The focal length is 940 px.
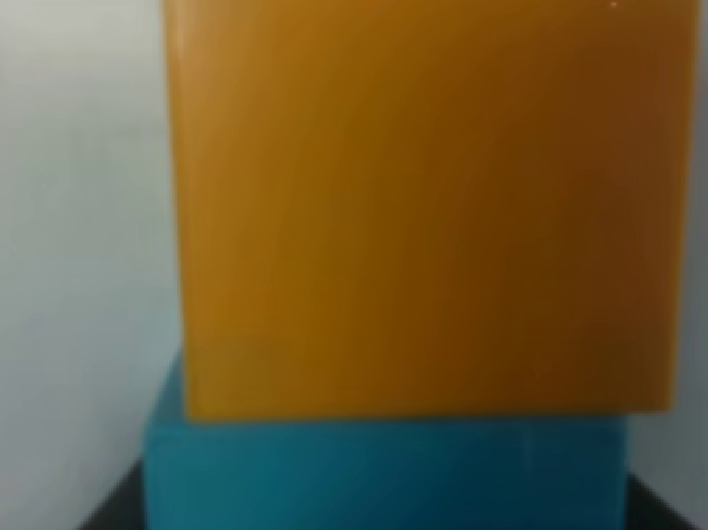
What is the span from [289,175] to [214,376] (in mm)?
19

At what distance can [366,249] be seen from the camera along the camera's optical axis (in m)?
0.08

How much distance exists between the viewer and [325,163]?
0.08 meters

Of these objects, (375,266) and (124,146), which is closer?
(375,266)

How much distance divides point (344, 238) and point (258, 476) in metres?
0.02

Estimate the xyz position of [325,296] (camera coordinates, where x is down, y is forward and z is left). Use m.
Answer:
(0.003, 0.079, 0.002)

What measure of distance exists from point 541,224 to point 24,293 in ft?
0.20

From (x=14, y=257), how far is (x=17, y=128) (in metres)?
0.01

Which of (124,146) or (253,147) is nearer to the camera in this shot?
(253,147)

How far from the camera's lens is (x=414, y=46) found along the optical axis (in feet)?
0.24

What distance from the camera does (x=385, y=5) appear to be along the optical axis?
73 mm

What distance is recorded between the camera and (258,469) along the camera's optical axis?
85 millimetres

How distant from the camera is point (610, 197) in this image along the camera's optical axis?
0.08m

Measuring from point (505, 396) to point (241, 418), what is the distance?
2.3 cm

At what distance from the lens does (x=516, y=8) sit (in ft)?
0.24

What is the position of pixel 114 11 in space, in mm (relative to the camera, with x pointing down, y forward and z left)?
(-28, 104, 27)

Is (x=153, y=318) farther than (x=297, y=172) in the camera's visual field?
Yes

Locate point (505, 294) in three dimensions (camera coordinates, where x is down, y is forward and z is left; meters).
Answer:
(0.002, 0.080, -0.013)

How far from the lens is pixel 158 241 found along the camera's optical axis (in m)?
0.11

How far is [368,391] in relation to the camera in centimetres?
8.2
